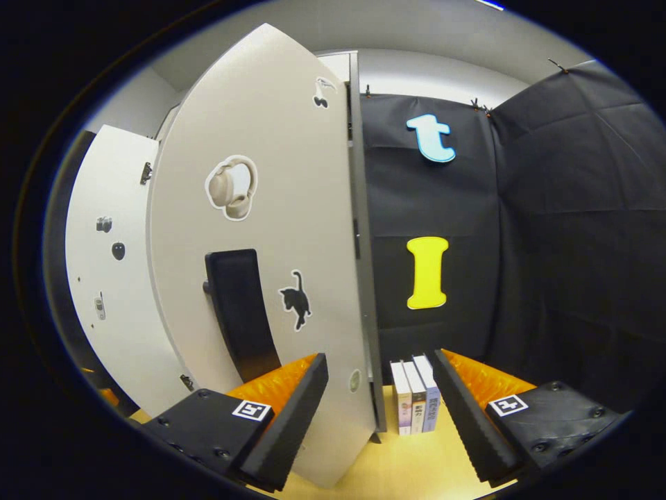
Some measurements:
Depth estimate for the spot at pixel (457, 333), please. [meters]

0.796m

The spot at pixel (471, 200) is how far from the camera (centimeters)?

77.1cm

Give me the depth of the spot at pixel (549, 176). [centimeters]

43.6cm

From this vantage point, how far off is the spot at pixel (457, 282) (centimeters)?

79.1cm

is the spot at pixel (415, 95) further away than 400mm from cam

Yes

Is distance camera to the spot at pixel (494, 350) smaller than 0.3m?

No

